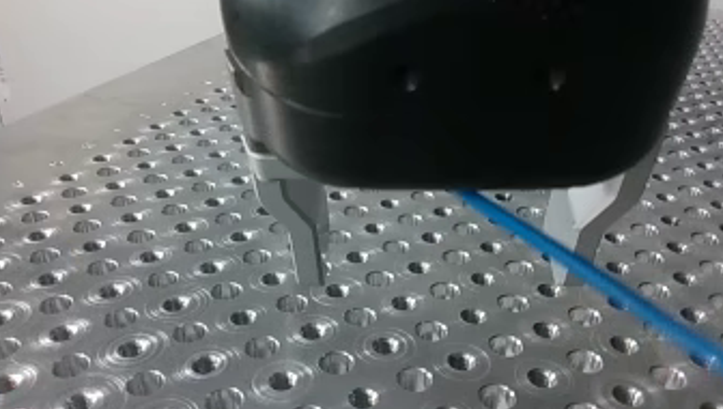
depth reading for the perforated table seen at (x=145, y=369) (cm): 16
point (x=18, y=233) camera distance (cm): 22
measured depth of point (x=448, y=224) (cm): 23
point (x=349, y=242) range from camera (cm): 22
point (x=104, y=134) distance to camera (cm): 30
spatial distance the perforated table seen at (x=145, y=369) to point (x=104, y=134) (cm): 17
